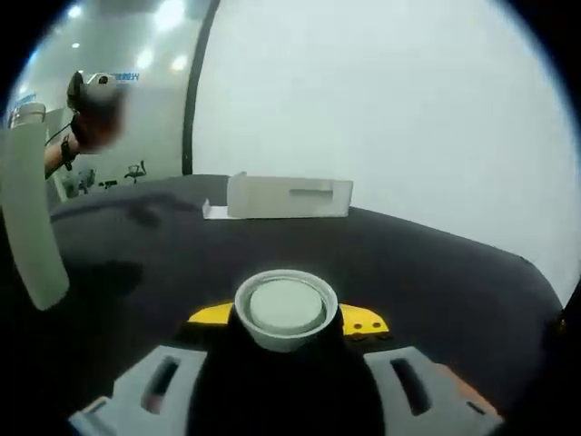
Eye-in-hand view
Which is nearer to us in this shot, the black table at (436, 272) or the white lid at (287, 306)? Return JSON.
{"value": "white lid"}
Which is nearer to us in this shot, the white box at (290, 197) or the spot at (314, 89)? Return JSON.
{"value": "white box at (290, 197)"}
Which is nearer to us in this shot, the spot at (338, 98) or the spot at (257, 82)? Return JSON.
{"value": "spot at (338, 98)"}
